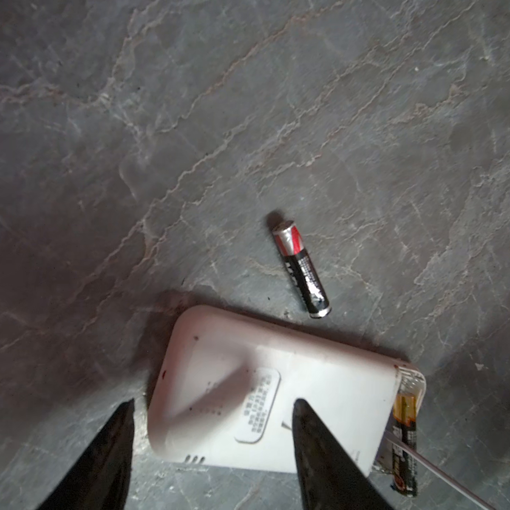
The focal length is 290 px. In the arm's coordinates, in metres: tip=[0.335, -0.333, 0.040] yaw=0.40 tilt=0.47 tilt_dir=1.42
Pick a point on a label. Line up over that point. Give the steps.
Label: at (257, 406)
Where the gripper would land: (201, 397)
Error right in the picture ≈ 0.022 m
Error up in the picture ≈ -0.007 m
Picture right, in the arm's axes = (cos(yaw), sin(yaw)) = (cos(0.40), sin(0.40)) = (0.921, 0.389)
Picture up, in the arm's axes = (-sin(yaw), cos(yaw)) = (-0.389, 0.921)
Move = error right × picture right + error up × picture up = 0.022 × (0.921, 0.389) + (-0.007) × (-0.389, 0.921) = (0.023, 0.002) m
New position = tip + move = (0.335, -0.333) + (0.023, 0.002) = (0.358, -0.331) m
Length of the move = √(0.023² + 0.002²) = 0.023 m
Lined up to begin with (within 0.02 m)? 0.023 ≥ 0.02, so no
